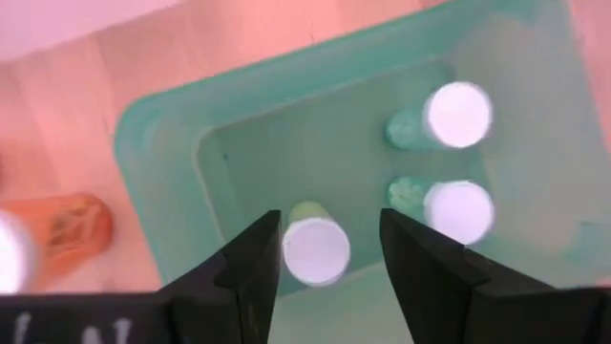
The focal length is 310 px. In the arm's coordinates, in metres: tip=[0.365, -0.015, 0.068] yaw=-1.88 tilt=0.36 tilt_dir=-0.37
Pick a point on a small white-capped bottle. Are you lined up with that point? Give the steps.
Small white-capped bottle: at (317, 250)
Going straight down, the gripper lands at: (333, 225)
Gap right in the image ≈ -0.006 m
Gap up in the image ≈ -0.008 m
Image right, in the arm's axes = (cos(yaw), sin(yaw)) = (cos(-1.88), sin(-1.88)) = (-0.304, -0.953)
Image up, in the arm's axes = (-sin(yaw), cos(yaw)) = (0.953, -0.304)
Move = gap right × image right + gap up × image up = -0.006 × (-0.304, -0.953) + (-0.008) × (0.953, -0.304) = (-0.006, 0.008) m
Goal = tip + move = (0.365, -0.015) + (-0.006, 0.008) = (0.359, -0.007) m
Distance to move = √((-0.006)² + 0.008²) = 0.010 m
Lined up (within 0.02 m)? 0.010 < 0.02, so yes
